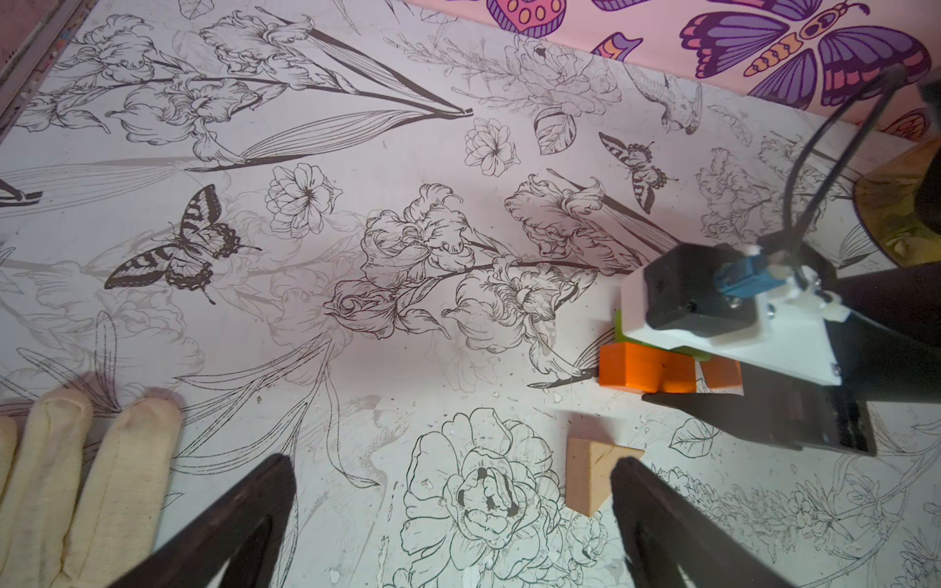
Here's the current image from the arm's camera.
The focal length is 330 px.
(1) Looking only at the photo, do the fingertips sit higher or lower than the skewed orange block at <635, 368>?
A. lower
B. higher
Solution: A
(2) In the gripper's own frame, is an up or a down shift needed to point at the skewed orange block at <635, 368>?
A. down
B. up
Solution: A
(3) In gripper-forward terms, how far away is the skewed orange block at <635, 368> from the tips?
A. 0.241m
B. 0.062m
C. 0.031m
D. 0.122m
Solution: D
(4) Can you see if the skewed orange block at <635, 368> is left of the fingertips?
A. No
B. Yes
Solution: A
